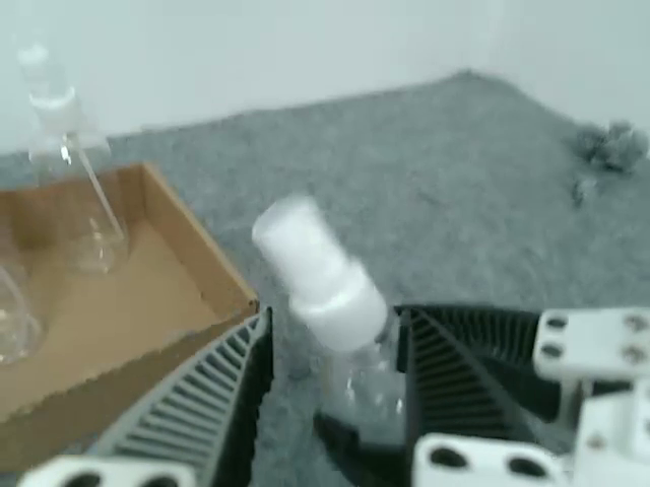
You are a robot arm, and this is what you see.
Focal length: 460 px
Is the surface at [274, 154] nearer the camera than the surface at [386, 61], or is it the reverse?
The surface at [274, 154].

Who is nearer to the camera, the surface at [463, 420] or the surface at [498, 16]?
The surface at [463, 420].

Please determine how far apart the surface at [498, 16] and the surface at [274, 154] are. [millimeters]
443 mm.

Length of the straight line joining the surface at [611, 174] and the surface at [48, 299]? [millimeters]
549 mm.

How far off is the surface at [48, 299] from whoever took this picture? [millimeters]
324 mm.

